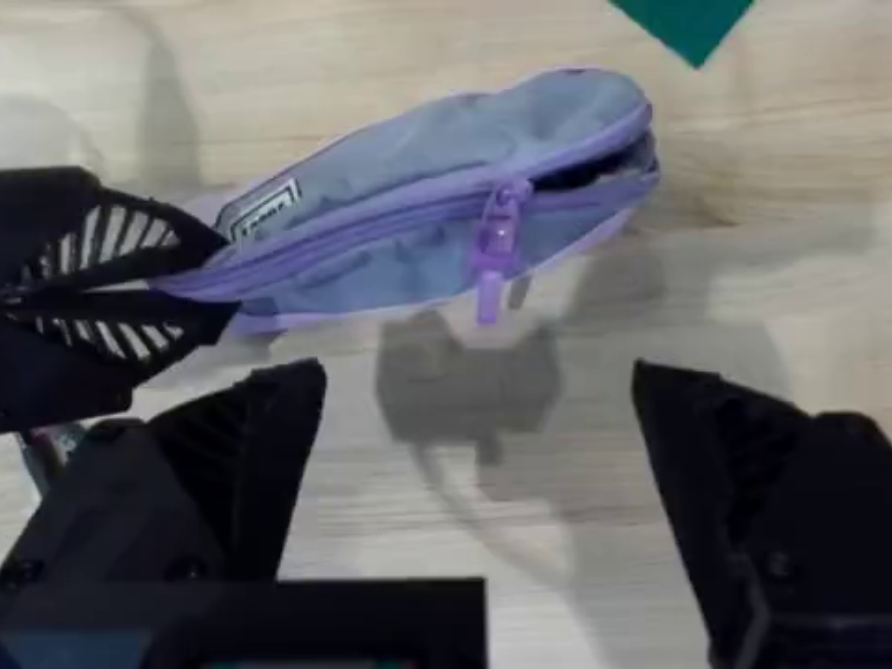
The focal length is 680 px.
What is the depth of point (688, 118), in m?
0.320
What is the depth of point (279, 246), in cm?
24.6
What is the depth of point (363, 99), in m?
0.335
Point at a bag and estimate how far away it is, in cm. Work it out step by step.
Location: (472, 188)
Edges: (239, 301), (651, 136)
Span in pixels = √((651 − 239)² + (301 − 136)²) = 444 px
Physical span ≈ 16.6 cm
Distance from the camera = focal length × physical span / span in pixels = 680 × 16.6 / 444 = 25.4 cm
